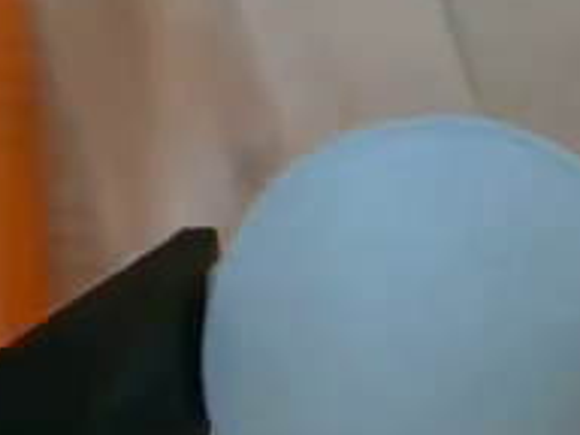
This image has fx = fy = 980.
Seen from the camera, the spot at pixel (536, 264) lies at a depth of 9.1 centimeters.
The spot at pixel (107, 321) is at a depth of 8.3 centimeters.
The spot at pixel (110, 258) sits 22.7 centimeters from the camera.
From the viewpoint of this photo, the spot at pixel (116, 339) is 7.9 centimeters away.
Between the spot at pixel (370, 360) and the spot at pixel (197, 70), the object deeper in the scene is the spot at pixel (197, 70).
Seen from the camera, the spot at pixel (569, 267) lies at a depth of 9.1 centimeters.
